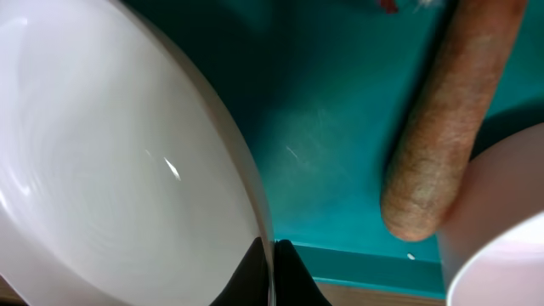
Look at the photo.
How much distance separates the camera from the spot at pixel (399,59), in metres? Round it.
0.10 metres.
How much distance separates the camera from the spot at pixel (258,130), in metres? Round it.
0.13 metres.
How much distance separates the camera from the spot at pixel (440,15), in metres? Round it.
0.09 metres.
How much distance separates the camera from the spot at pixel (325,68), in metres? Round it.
0.11 metres.
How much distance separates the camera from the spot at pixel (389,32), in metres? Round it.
0.10 metres.
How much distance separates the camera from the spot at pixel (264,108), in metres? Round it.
0.12 metres.
